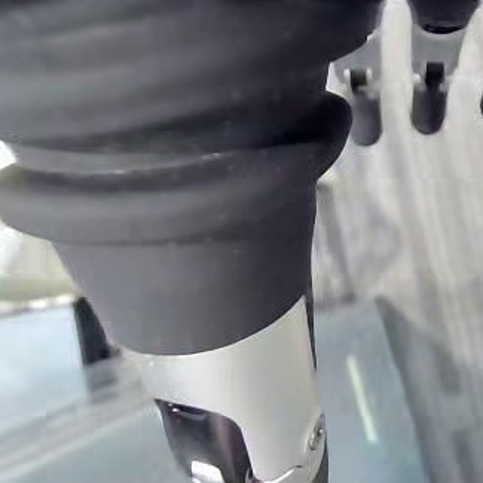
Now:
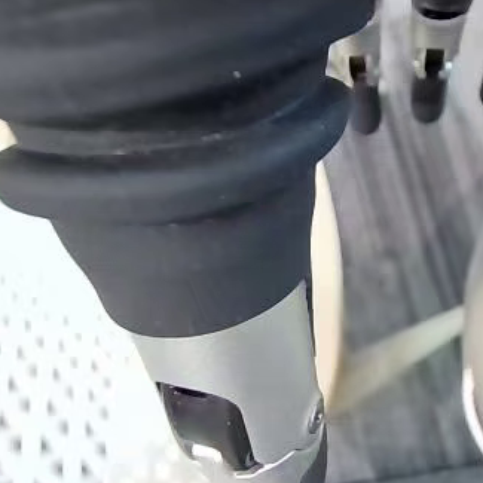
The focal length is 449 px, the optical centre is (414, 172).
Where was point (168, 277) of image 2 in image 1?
on the gripper
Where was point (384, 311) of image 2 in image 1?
hidden
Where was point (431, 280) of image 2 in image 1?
hidden
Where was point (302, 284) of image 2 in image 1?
on the gripper
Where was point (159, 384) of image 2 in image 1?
on the gripper
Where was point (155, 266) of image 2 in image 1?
on the gripper
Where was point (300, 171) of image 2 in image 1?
on the gripper
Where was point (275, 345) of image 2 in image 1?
on the gripper
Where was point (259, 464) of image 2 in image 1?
on the gripper
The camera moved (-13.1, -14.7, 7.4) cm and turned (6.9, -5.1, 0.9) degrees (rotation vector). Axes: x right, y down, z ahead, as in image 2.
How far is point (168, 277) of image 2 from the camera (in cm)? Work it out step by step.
Same point in image 1: it moves with the camera, so can't triangulate
Depth: about 6.0 cm
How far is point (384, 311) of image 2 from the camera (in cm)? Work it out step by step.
Same point in image 1: hidden, so can't triangulate
Depth: about 64.0 cm
